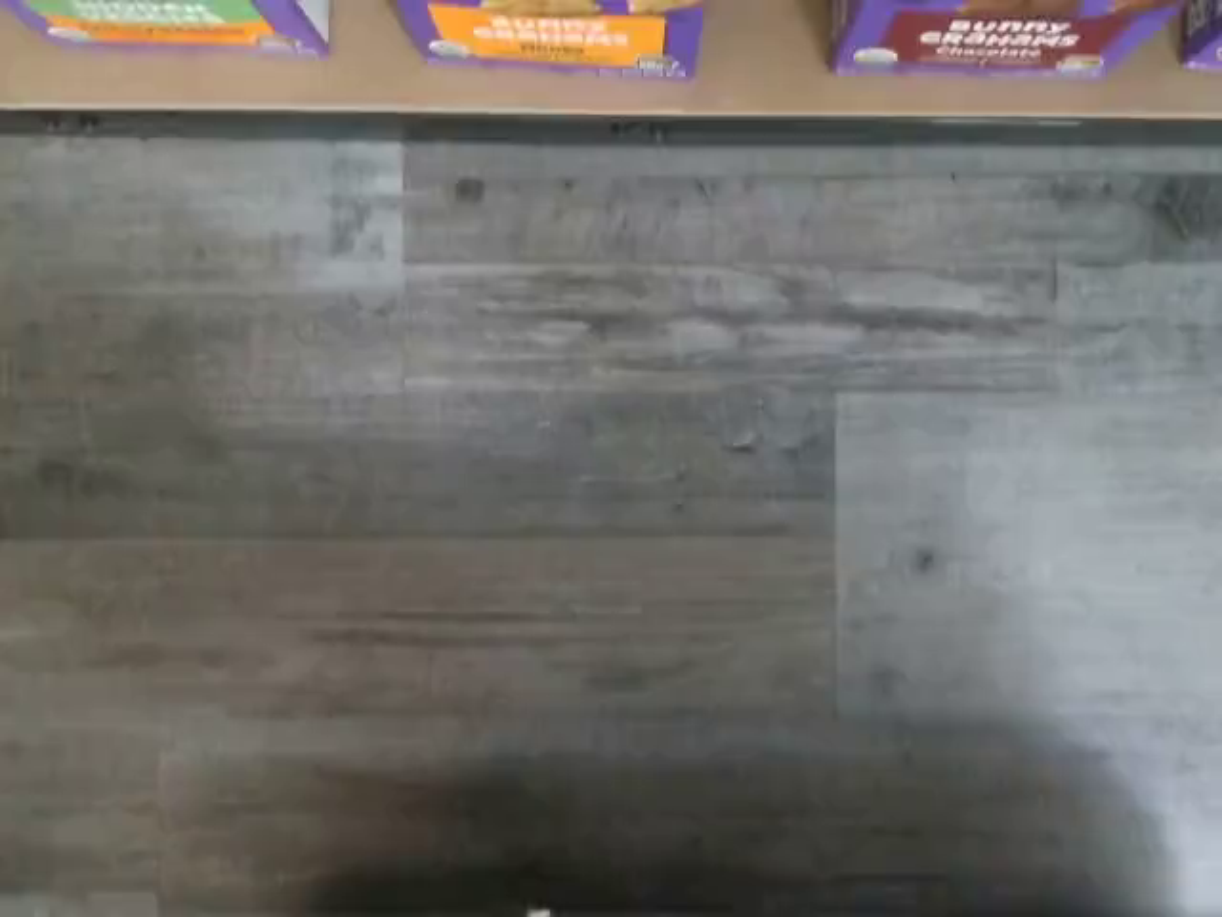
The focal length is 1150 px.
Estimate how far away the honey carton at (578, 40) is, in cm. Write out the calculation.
Physical span ≈ 13.7 cm
Opposite edges: (413, 40), (699, 40)
Span in pixels = 699 − 413 = 286 px
Depth = focal length × physical span ÷ span in pixels = 1150 × 13.7 ÷ 286 = 55.1 cm
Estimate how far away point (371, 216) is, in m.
0.661
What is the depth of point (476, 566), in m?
0.661
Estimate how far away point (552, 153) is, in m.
0.661
